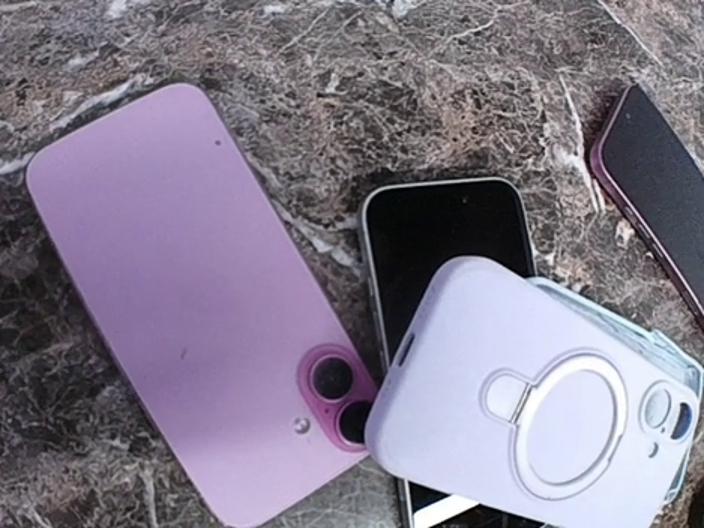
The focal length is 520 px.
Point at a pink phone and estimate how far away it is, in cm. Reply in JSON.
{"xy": [215, 318], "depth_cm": 16.3}
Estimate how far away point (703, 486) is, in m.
0.218
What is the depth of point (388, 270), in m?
0.175
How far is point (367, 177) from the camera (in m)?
0.187
